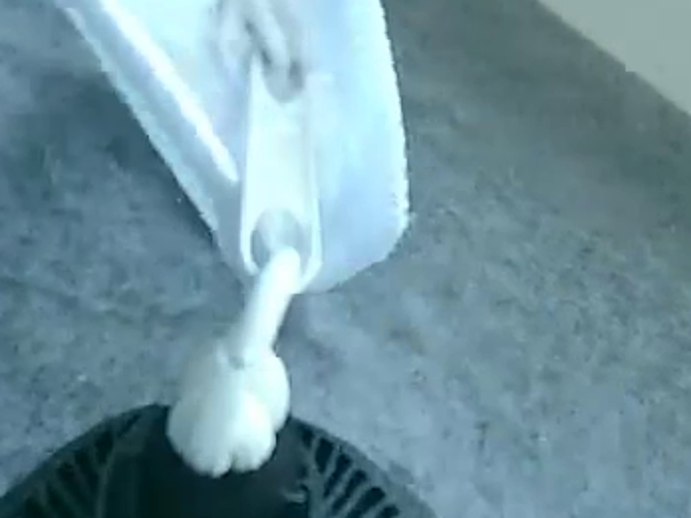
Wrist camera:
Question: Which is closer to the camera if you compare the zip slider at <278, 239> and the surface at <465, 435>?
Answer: the zip slider at <278, 239>

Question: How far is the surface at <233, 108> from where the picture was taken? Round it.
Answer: 0.12 m

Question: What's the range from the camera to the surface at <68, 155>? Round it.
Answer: 0.29 m

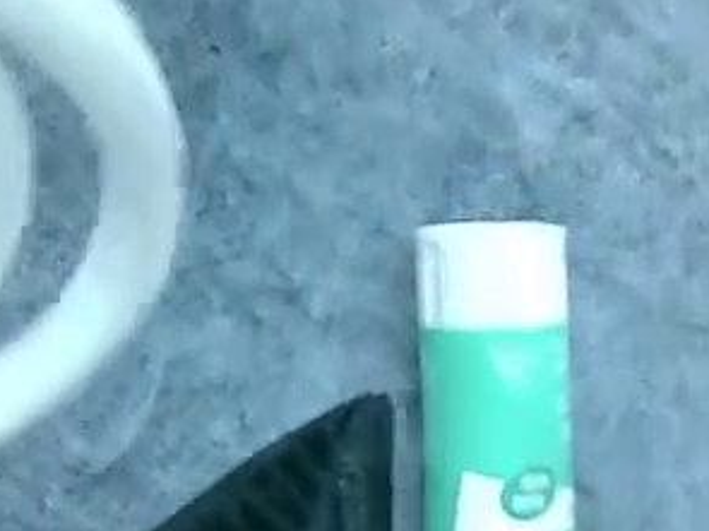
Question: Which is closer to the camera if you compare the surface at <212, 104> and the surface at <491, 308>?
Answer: the surface at <491, 308>

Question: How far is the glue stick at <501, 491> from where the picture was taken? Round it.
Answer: 0.13 m

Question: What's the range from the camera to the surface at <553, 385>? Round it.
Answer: 0.13 m

